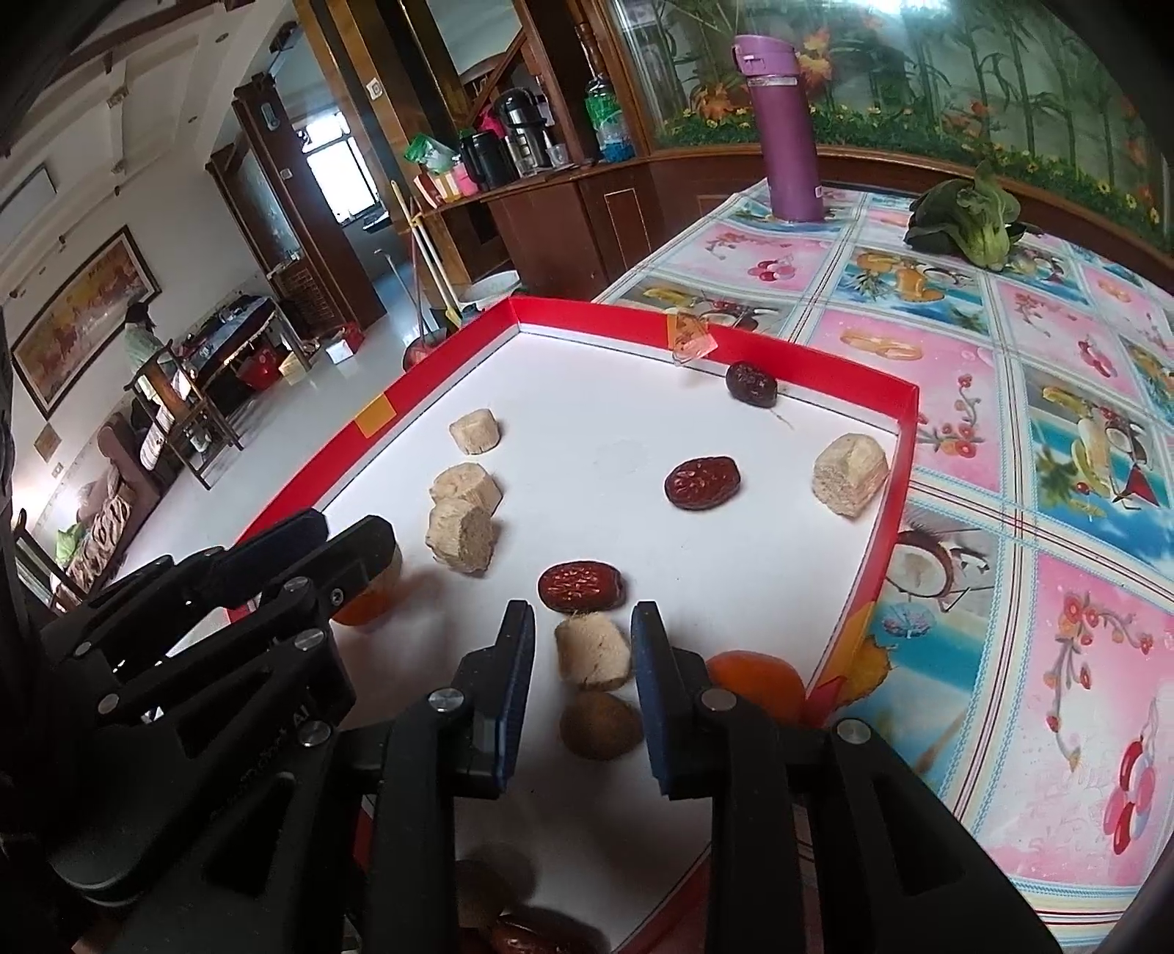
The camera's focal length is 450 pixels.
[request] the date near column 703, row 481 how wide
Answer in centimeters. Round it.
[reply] 2cm
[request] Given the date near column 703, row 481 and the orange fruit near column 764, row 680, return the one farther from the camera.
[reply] The date
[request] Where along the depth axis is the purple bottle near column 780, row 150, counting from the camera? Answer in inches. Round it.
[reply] 13in
